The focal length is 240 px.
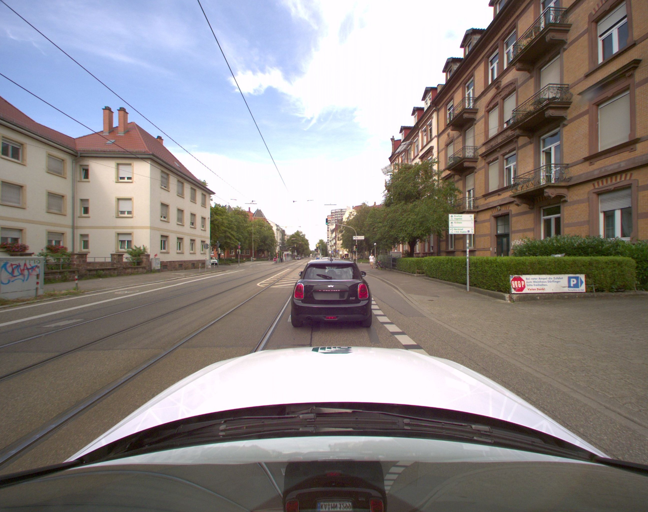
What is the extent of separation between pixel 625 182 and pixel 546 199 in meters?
3.14

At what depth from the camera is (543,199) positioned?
490 inches

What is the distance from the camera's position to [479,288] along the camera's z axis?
29.2 ft

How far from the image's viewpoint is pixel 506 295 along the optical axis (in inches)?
297

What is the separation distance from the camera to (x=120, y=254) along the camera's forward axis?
823 inches

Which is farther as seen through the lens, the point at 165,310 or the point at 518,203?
the point at 518,203

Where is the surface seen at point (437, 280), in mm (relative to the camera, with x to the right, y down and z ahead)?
(5573, 1323, 12369)

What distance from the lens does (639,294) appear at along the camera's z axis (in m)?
7.64

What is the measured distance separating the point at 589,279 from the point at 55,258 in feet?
91.7

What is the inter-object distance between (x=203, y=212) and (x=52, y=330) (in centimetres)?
2897

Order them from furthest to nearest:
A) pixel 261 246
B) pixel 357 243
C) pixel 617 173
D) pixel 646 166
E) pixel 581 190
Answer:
pixel 261 246 > pixel 357 243 > pixel 581 190 > pixel 617 173 > pixel 646 166

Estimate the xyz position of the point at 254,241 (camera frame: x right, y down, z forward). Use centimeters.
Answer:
(-2184, -368, 7170)

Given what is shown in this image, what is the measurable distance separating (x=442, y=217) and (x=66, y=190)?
30200 mm

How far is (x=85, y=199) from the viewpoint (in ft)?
68.4

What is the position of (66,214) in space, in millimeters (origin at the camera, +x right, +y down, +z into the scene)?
(-21462, -3265, 19828)

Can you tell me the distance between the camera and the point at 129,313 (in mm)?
6531

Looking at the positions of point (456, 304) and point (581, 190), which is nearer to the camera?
point (456, 304)

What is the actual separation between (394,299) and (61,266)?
2183 centimetres

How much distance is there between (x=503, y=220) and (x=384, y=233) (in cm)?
797

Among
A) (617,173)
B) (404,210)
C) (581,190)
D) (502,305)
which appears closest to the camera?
(502,305)

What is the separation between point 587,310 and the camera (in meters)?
6.20

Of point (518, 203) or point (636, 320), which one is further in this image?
point (518, 203)

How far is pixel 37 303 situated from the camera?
26.8ft
